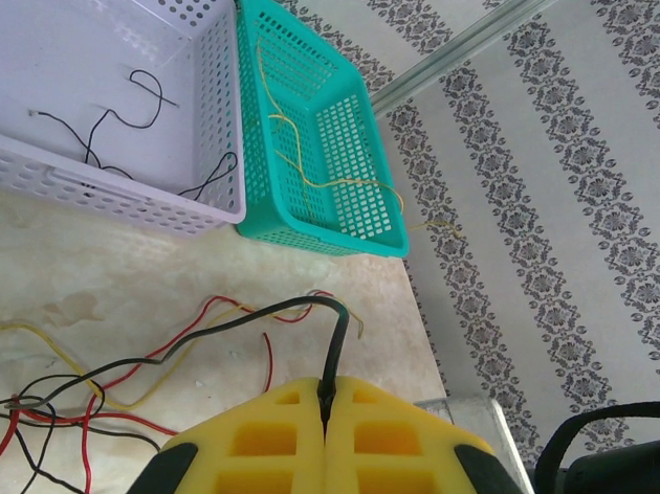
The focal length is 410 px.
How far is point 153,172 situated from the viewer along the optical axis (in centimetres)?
42.9

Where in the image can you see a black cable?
(334, 341)

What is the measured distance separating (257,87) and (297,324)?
0.282 m

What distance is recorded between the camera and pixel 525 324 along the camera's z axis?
0.734 m

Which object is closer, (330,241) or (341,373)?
(330,241)

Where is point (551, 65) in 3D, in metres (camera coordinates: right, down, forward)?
(0.386, -0.317, 0.720)

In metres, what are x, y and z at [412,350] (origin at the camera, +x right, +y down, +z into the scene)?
(0.140, 0.176, 0.705)

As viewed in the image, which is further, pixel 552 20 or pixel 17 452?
pixel 552 20

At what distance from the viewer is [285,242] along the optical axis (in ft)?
1.702

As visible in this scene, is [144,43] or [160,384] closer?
[160,384]

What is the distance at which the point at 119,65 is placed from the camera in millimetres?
445

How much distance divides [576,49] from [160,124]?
681 mm

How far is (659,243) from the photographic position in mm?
623

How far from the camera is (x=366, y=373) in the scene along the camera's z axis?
1.914 feet

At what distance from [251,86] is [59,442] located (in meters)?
0.376

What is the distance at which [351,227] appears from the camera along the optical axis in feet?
2.104

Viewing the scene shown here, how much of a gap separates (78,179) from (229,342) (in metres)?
0.216

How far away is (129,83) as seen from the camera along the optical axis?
1.465 ft
